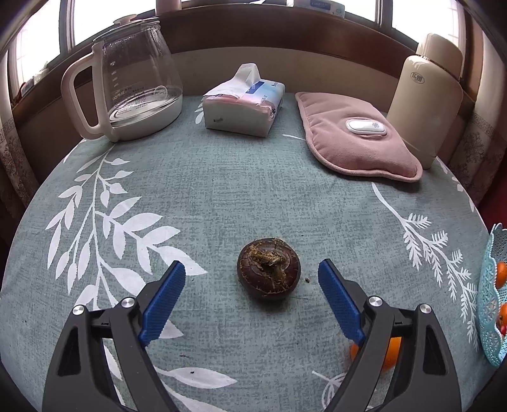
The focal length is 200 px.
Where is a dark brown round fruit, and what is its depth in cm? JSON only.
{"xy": [268, 263], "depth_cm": 11.2}
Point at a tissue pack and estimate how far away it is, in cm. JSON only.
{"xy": [245, 105], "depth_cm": 21.5}
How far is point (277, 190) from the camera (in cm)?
17.8
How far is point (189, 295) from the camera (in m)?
0.12
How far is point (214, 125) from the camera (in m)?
0.25
